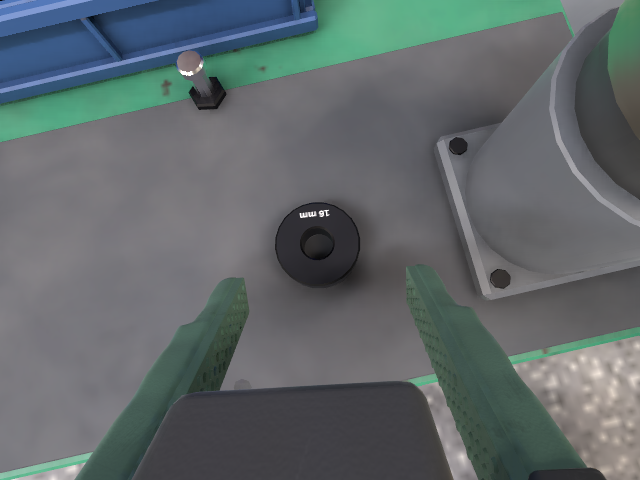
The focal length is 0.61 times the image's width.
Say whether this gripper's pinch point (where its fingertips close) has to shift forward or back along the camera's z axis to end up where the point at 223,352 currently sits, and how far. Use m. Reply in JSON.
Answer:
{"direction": "back", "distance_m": 0.039}

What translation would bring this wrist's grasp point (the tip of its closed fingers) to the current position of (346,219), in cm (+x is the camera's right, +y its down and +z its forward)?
(1.1, -3.1, 3.6)

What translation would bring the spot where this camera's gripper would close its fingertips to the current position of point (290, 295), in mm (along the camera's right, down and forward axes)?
(-18, 9, 46)

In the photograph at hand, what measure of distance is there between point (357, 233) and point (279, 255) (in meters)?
0.04

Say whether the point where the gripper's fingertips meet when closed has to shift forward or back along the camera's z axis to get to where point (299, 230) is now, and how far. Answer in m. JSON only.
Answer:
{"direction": "forward", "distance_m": 0.036}

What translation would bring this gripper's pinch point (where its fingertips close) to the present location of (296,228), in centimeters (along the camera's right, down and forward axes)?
(-1.5, -2.7, 3.6)

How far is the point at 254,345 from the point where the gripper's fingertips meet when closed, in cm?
6.6

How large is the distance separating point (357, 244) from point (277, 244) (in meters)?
0.04

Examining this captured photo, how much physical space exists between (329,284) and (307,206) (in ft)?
0.14

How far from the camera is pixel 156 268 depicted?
22.0cm

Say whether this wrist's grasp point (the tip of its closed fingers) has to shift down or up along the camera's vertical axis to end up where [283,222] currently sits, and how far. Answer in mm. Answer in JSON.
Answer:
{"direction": "up", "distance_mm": 30}

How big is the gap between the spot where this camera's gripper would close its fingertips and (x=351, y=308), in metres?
0.05

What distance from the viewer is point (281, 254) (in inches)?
7.94

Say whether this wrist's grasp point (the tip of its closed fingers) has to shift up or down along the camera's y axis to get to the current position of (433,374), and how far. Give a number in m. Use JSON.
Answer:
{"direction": "down", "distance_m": 0.049}

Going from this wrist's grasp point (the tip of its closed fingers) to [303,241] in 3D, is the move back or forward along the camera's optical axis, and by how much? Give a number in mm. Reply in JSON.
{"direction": "forward", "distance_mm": 41}

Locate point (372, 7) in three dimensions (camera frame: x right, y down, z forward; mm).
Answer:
(33, -146, 248)

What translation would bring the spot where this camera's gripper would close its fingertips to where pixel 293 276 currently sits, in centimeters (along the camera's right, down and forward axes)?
(-1.6, -0.2, 3.2)

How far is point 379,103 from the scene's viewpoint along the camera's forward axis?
0.762ft

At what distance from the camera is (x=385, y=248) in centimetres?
21.6

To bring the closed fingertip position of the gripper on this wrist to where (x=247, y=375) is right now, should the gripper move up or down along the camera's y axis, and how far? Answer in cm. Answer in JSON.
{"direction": "down", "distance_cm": 5.0}
